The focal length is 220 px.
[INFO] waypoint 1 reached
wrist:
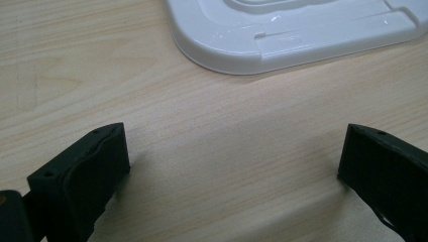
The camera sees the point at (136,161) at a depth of 3.9 inches.
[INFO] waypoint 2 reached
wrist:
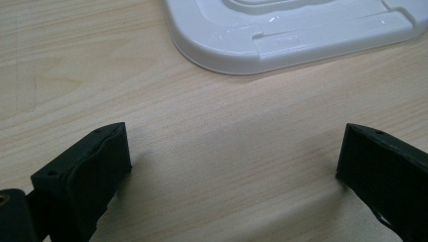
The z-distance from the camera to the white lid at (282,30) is 4.8 inches.
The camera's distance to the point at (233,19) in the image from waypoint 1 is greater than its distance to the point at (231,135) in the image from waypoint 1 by 0.9 inches.
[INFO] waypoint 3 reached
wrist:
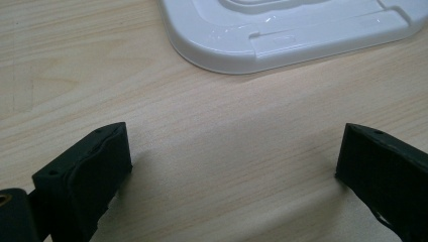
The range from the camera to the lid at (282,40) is 4.7 inches.
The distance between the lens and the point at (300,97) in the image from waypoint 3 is 4.5 inches.
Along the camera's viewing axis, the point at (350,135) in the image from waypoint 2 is 3.1 inches out.
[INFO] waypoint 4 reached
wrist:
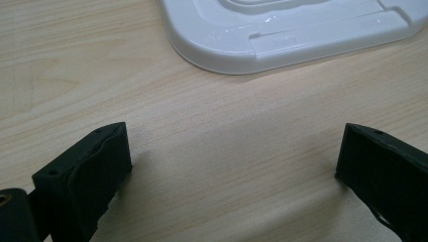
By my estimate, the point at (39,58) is 5.1 inches from the camera.
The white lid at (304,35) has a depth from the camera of 4.8 inches.
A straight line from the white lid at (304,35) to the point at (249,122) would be 2.4 inches long.
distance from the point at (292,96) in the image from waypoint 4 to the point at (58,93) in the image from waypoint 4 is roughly 4.9 inches
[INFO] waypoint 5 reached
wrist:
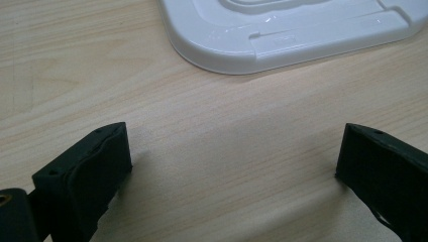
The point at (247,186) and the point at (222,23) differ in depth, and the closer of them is the point at (247,186).
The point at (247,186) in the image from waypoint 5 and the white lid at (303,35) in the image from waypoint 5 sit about 3.5 inches from each other.
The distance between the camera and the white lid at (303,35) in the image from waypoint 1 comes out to 4.7 inches.
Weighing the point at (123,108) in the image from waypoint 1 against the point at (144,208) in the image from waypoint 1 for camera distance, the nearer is the point at (144,208) in the image from waypoint 1.
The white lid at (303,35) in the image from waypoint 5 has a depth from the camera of 4.8 inches.
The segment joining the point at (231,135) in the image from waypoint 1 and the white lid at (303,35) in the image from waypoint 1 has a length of 2.7 inches.
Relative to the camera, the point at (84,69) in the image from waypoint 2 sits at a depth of 4.9 inches.
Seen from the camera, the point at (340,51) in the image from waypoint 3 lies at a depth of 4.9 inches.
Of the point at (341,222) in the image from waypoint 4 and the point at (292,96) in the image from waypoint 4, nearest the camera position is the point at (341,222) in the image from waypoint 4.
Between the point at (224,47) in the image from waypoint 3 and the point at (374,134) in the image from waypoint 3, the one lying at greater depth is the point at (224,47) in the image from waypoint 3.
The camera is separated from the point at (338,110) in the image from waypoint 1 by 4.3 inches.
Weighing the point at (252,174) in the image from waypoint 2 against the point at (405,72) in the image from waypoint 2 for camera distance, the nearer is the point at (252,174) in the image from waypoint 2.
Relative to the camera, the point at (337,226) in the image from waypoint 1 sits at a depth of 3.4 inches.
